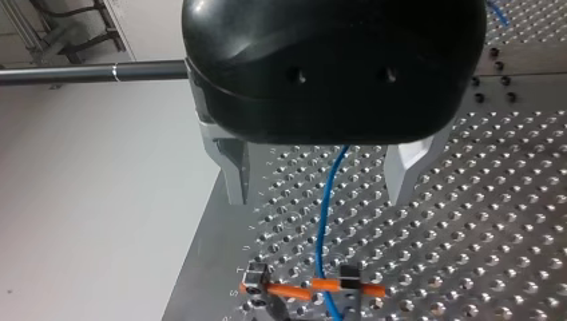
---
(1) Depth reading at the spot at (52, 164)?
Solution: 1.621 metres
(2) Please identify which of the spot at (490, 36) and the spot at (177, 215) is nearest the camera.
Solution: the spot at (490, 36)
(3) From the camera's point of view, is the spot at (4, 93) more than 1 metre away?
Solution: yes
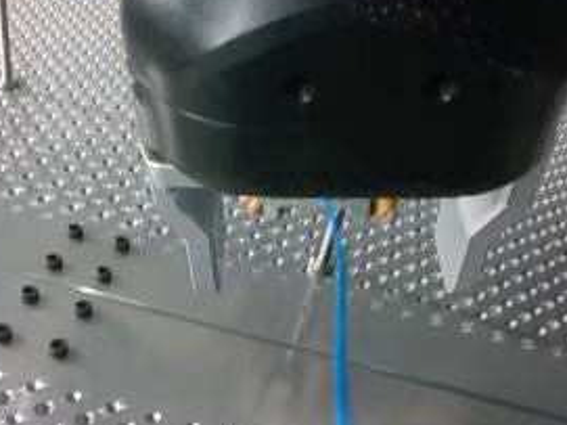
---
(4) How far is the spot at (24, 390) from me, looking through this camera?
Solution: 0.309 metres
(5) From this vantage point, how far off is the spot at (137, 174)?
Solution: 0.470 metres
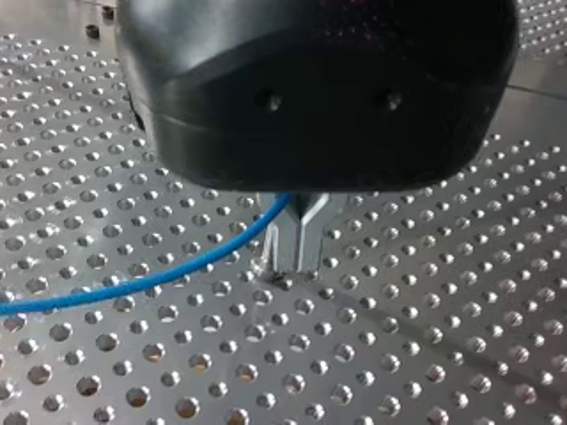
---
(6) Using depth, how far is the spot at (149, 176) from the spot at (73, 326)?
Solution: 0.100 metres
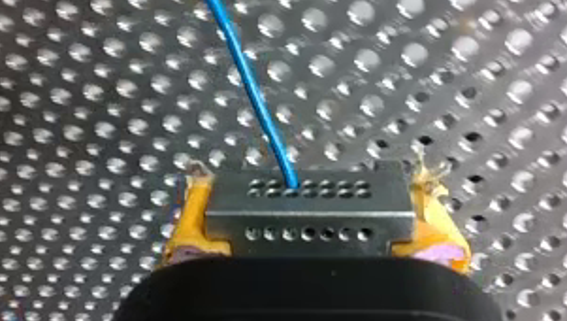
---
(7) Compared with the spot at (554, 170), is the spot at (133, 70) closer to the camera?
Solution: no
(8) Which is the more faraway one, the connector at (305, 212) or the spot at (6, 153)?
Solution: the spot at (6, 153)
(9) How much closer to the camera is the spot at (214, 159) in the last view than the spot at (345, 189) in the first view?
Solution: 0.079 metres
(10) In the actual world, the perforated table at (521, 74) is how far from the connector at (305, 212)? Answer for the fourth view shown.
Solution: 0.148 metres
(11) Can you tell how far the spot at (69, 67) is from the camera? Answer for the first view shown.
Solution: 0.673 metres
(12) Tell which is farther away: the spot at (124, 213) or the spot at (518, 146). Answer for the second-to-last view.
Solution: the spot at (518, 146)
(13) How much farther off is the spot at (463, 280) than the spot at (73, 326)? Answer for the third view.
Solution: 0.052 metres
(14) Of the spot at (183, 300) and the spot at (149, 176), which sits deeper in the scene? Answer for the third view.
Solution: the spot at (149, 176)
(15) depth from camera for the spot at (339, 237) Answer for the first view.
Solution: 0.327 metres
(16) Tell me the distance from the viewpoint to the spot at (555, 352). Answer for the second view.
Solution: 0.409 metres
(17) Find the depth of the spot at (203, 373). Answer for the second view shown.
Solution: 0.338 metres
